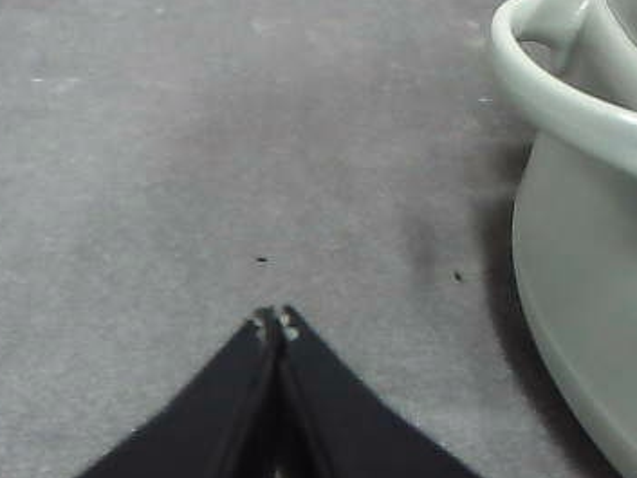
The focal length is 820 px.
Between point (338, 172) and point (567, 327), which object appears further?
point (338, 172)

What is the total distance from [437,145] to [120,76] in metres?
0.159

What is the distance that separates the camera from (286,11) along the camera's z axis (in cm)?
46.8

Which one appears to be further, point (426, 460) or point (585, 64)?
point (585, 64)

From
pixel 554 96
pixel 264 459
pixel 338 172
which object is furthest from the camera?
pixel 338 172

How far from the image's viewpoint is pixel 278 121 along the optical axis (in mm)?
377

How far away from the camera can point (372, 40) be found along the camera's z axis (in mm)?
448

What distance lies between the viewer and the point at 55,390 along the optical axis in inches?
9.95

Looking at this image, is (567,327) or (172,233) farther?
(172,233)

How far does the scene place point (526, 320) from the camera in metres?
0.268

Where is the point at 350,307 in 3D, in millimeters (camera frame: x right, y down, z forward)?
(11, 24, 291)

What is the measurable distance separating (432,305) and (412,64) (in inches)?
7.04

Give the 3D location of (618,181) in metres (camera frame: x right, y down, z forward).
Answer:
(0.073, -0.014, 0.206)

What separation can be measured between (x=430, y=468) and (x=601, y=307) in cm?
14.9

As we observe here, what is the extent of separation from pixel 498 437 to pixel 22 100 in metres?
0.256

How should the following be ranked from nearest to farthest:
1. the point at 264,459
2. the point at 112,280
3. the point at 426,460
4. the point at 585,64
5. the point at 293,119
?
the point at 426,460, the point at 264,459, the point at 585,64, the point at 112,280, the point at 293,119

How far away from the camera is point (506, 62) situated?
0.608 feet

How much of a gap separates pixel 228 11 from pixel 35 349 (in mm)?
262

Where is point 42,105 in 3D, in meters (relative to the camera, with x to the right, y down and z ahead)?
(-0.128, -0.062, 0.371)

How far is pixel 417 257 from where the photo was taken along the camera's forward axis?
314mm

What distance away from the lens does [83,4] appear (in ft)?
1.490

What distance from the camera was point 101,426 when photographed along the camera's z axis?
0.804 feet

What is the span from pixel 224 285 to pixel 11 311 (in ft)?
0.238
